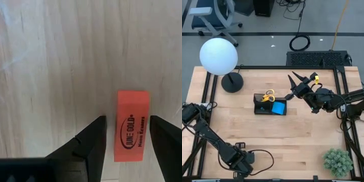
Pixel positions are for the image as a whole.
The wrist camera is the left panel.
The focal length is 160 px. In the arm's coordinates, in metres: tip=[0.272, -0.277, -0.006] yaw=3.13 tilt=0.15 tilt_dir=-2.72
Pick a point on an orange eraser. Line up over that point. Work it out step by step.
Orange eraser: pixel (131, 125)
Where the gripper would land: (126, 121)
Offset right in the image: about 0.003 m
Offset up in the image: about -0.003 m
Image right, in the arm's axes = (cos(yaw), sin(yaw)) = (cos(3.13), sin(3.13)) = (-1.000, 0.012)
Image up, in the arm's axes = (-sin(yaw), cos(yaw)) = (-0.012, -1.000)
Move = offset right * image right + offset up * image up = 0.003 * (-1.000, 0.012) + (-0.003) * (-0.012, -1.000) = (-0.003, 0.003) m
Target = tip + move = (0.272, -0.277) + (-0.003, 0.003) = (0.269, -0.274) m
Length of the move = sqrt((-0.003)^2 + 0.003^2) = 0.004 m
Lined up before moving (within 0.02 m)? 0.004 < 0.02, so yes
